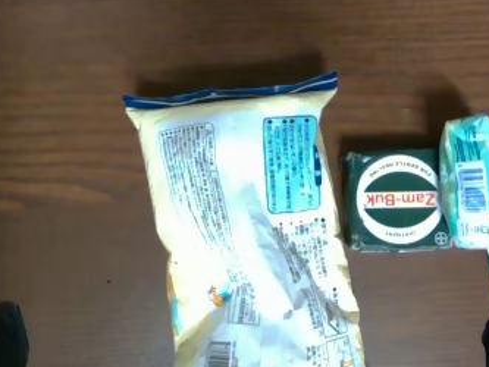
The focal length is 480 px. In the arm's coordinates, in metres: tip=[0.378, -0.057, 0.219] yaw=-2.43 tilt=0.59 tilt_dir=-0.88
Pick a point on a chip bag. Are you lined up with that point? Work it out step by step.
Chip bag: at (256, 263)
Spot straight below the gripper: (244, 262)
Error right in the picture ≈ 0.006 m
Error up in the picture ≈ 0.000 m
Picture right, in the arm's axes = (cos(yaw), sin(yaw)) = (cos(-2.43), sin(-2.43)) = (-0.757, -0.653)
Picture up, in the arm's axes = (-sin(yaw), cos(yaw)) = (0.653, -0.757)
Move = error right × picture right + error up × picture up = 0.006 × (-0.757, -0.653) + 0.000 × (0.653, -0.757) = (-0.005, -0.004) m
Goal = tip + move = (0.378, -0.057) + (-0.005, -0.004) = (0.373, -0.061) m
Distance to move = √((-0.005)² + (-0.004)²) = 0.006 m
Lined up (within 0.02 m)? 0.006 < 0.02, so yes
